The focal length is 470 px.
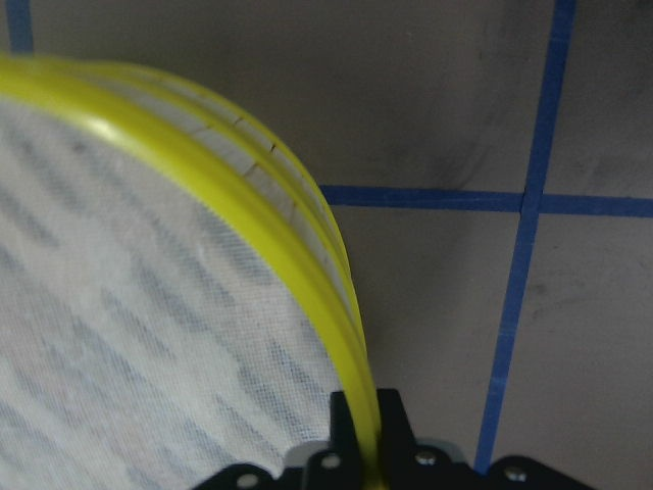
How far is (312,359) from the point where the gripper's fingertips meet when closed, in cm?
2.6

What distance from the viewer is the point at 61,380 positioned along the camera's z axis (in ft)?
0.646

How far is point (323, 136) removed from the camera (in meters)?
0.226

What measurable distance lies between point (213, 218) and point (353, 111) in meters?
0.093

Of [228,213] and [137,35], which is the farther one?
[137,35]

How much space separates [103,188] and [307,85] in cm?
10.0

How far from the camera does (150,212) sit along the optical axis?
0.576 ft

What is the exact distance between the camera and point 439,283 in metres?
0.251

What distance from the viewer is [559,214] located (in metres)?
0.243

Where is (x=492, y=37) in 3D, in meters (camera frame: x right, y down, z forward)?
(0.075, -0.095, 0.216)

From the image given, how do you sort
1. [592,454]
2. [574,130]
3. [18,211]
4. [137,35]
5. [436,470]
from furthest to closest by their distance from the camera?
[592,454], [574,130], [137,35], [18,211], [436,470]

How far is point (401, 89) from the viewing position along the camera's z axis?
8.71 inches

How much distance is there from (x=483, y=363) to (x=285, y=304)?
0.148 metres

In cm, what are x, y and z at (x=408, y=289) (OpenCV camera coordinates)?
(4.2, 2.3, 25.1)

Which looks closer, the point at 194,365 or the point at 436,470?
the point at 436,470

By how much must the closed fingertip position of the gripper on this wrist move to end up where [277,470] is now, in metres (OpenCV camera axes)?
(-0.032, 0.032, 0.029)

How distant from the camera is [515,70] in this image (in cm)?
22.1

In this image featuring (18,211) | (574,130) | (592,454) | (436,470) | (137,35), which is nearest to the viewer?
(436,470)

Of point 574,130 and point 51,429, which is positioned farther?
point 574,130

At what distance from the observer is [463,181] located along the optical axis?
0.235 m

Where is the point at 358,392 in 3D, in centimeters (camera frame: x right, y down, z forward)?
(0.8, 4.0, 12.8)

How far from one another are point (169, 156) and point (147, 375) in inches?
4.69

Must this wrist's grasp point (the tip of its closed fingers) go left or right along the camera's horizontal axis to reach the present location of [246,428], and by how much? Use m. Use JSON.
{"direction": "left", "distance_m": 0.045}

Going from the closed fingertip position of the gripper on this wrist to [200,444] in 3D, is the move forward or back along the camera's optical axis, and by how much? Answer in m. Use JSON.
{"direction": "forward", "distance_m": 0.036}

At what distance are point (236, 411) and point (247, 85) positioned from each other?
143 millimetres

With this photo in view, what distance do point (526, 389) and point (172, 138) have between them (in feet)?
0.805

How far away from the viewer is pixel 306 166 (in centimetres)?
23.0
